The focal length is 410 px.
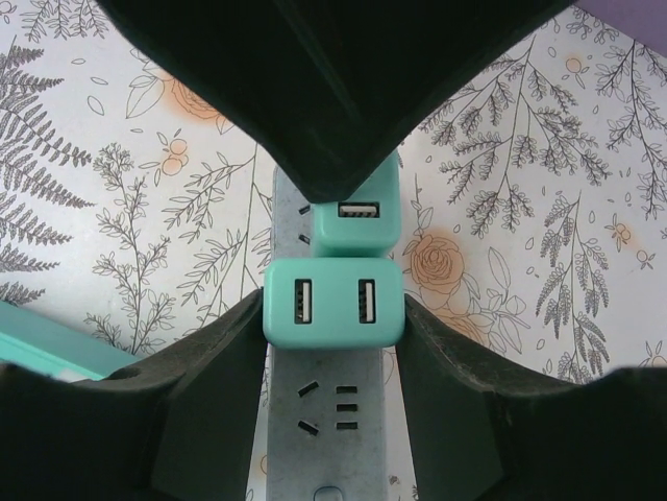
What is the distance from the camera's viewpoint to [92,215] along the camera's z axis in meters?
0.19

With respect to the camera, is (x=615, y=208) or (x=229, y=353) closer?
(x=229, y=353)

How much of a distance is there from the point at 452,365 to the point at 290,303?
0.161 ft

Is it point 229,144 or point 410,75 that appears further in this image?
point 229,144

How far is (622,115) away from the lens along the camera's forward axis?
0.722ft

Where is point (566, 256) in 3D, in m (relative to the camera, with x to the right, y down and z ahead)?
(0.114, 0.004, 0.200)

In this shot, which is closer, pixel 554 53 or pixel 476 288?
pixel 476 288

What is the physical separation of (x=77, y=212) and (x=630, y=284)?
0.875 ft

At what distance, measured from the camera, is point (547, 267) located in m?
0.20

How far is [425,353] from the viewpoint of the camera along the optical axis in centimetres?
9.6

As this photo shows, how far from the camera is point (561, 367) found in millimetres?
188

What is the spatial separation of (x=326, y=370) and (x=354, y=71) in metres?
0.11

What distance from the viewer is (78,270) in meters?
0.18

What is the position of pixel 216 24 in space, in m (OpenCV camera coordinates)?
(-0.021, -0.039, 0.070)

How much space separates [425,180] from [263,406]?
0.427 ft

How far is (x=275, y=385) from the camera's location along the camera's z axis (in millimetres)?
151

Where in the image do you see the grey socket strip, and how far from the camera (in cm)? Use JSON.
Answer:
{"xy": [334, 418], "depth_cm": 15.0}

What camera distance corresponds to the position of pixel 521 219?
0.20m

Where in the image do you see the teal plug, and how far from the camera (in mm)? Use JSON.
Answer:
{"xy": [334, 301], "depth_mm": 114}
